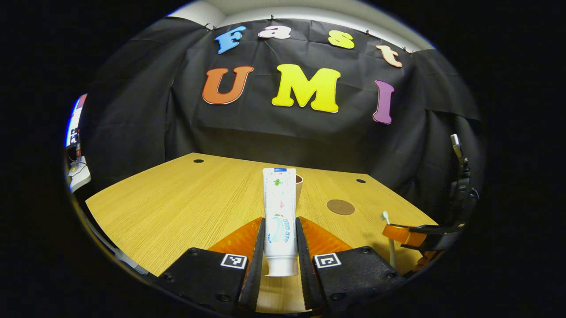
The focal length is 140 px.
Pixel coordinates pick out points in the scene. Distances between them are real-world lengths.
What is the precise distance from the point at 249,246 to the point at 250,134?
2.164ft

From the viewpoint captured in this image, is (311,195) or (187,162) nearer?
(311,195)

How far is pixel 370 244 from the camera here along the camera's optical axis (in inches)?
8.56

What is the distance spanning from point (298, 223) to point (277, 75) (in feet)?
2.489

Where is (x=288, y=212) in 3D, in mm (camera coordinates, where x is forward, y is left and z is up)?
(125, -7, -54)

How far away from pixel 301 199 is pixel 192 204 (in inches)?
12.16

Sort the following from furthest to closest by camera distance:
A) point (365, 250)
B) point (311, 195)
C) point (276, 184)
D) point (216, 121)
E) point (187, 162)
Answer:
point (216, 121) > point (187, 162) > point (311, 195) > point (276, 184) > point (365, 250)

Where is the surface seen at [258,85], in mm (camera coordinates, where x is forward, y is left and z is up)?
(630, 119, 453)

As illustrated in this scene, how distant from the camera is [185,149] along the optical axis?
72.0 cm

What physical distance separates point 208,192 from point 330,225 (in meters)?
0.348

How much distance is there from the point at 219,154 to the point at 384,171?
0.970m

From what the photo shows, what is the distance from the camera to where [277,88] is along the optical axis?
629 millimetres

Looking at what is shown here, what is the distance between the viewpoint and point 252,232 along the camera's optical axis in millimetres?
111

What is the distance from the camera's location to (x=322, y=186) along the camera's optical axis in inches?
20.57

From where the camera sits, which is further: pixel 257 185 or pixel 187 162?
pixel 187 162

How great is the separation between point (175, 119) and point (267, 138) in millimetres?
600

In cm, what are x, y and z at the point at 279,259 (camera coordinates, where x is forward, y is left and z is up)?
(9.5, 0.1, -9.5)

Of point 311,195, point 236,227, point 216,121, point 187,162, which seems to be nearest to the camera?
point 236,227

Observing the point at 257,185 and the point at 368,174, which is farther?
the point at 368,174

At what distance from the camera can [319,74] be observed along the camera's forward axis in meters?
0.586

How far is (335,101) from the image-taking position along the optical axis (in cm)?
62.0

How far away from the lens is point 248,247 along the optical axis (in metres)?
0.086

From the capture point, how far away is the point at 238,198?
0.373 metres
